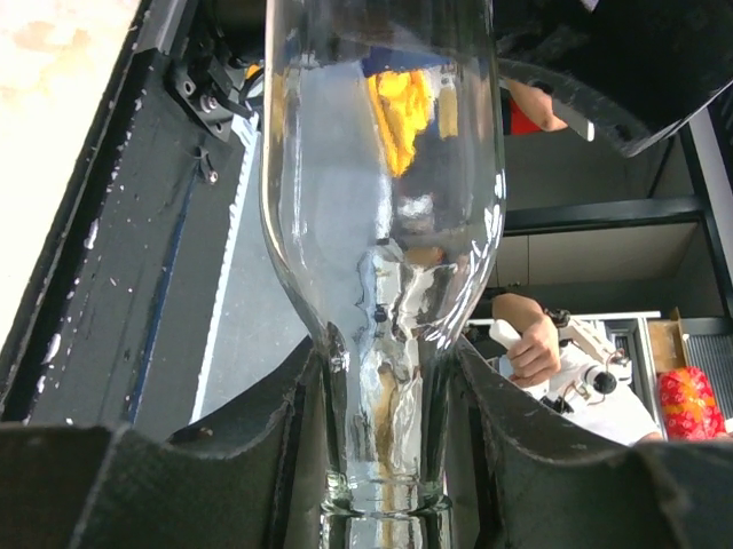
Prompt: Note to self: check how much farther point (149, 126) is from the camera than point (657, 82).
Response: around 6.7 inches

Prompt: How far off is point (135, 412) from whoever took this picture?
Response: around 11.5 inches

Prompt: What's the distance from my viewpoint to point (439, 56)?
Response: around 4.3 inches

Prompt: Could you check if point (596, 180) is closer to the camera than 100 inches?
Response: no

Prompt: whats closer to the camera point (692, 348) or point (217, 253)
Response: point (217, 253)

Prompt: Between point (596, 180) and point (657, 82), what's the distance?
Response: around 199.4 inches

